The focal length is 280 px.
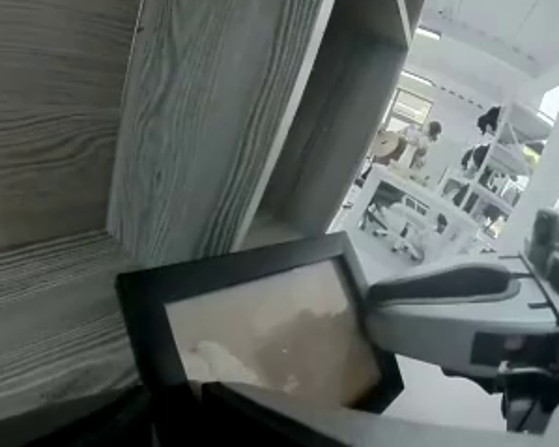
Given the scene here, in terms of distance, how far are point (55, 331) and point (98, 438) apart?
109 mm

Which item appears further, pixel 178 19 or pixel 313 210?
pixel 313 210

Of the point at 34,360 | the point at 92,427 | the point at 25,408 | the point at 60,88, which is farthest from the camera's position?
the point at 60,88

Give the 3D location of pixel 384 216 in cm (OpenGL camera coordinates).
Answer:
(116.5, 9.0, -329.7)

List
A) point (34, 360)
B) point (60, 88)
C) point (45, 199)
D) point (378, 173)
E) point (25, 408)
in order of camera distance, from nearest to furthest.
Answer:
point (25, 408) < point (34, 360) < point (60, 88) < point (45, 199) < point (378, 173)

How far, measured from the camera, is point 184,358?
10.3cm

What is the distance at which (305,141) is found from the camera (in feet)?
1.30

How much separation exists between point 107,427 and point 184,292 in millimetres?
63

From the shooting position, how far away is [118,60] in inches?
6.59

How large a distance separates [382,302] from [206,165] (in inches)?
5.42

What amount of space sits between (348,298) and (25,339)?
0.19 meters

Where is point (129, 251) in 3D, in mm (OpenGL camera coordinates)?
(-123, -23, -211)

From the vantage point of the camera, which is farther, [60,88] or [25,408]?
[60,88]

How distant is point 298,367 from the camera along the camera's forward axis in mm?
134

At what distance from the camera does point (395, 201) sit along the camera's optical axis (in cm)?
316.2

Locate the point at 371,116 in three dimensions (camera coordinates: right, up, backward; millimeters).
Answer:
(116, 129, -357)

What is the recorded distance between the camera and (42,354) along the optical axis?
0.10 m

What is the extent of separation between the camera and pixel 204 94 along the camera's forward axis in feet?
0.51

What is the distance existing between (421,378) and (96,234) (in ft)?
1.06

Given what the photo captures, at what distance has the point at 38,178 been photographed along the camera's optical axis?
14.9 centimetres

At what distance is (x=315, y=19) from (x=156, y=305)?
147 millimetres

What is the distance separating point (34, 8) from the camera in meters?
0.10

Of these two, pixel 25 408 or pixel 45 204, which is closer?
pixel 25 408
